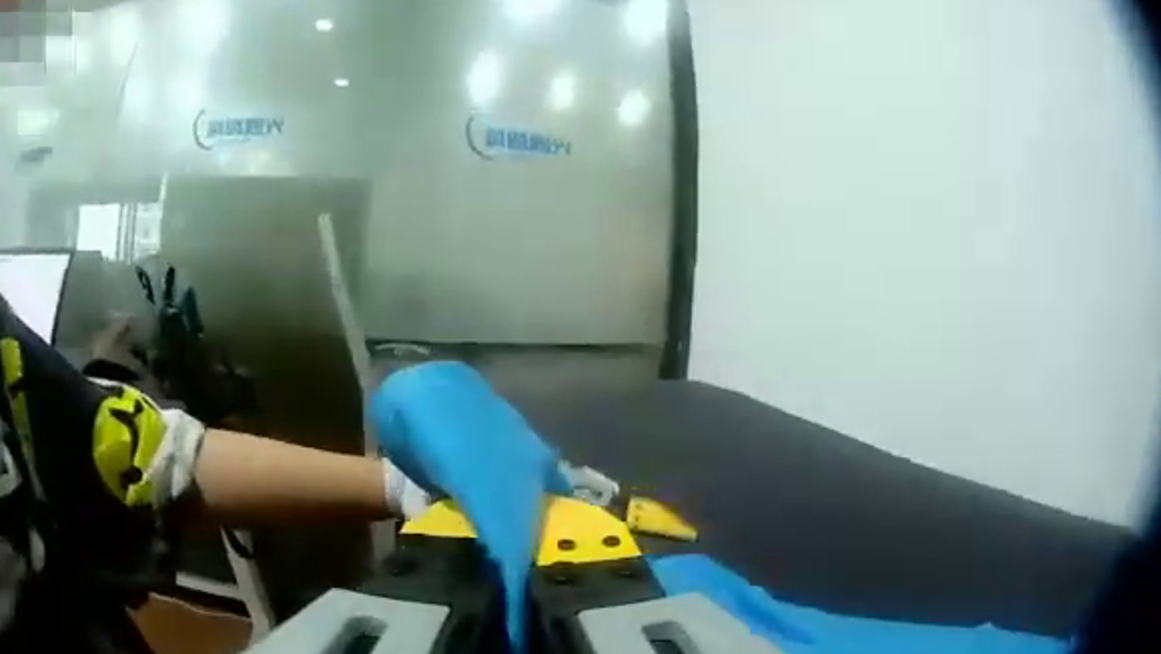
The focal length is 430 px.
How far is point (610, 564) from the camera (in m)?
0.068
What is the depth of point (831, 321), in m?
0.617
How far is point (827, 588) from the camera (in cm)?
21.3
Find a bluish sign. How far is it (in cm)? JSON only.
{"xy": [492, 141], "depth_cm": 90.6}
